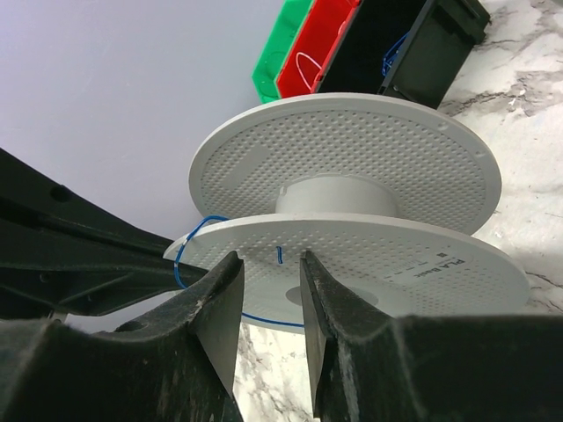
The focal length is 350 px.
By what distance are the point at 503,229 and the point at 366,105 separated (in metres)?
0.192

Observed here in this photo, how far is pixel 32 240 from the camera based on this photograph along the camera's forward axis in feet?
0.488

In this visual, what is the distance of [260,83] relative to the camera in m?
0.603

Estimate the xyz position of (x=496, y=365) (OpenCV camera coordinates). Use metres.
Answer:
(0.019, 0.014, 0.031)

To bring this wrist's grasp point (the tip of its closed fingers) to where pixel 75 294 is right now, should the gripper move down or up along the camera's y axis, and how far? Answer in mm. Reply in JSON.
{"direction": "down", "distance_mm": 23}

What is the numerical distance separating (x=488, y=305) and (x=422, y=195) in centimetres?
6.4

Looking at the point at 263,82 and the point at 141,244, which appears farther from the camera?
the point at 263,82

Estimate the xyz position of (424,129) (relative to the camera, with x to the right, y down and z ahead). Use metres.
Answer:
(0.061, -0.037, 0.151)

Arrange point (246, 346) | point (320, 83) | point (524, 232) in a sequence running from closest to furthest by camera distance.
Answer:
point (524, 232)
point (320, 83)
point (246, 346)

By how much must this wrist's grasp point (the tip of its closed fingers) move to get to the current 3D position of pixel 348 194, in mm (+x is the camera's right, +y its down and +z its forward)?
(38, -29, 21)

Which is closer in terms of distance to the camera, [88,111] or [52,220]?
[52,220]

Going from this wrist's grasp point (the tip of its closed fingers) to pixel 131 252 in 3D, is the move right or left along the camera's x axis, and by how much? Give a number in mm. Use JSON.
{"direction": "left", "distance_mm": 68}

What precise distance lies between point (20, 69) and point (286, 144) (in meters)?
0.654

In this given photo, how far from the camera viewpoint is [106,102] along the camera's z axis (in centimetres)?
65.2

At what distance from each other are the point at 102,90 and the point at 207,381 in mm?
701

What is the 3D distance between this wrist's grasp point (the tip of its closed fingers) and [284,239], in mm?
13

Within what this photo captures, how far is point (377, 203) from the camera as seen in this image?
17.3 centimetres

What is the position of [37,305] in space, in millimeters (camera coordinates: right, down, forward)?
(-136, 51, 188)

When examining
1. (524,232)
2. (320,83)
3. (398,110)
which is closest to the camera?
(398,110)

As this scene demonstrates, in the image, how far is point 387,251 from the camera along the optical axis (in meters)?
0.139

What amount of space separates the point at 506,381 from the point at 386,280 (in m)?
0.133

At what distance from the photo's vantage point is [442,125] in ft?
0.488

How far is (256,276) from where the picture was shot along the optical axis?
0.564 feet

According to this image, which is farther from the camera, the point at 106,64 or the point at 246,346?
the point at 106,64

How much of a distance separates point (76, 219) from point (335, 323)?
14.0 cm

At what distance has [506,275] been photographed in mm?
145

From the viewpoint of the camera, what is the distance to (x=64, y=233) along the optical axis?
160 mm
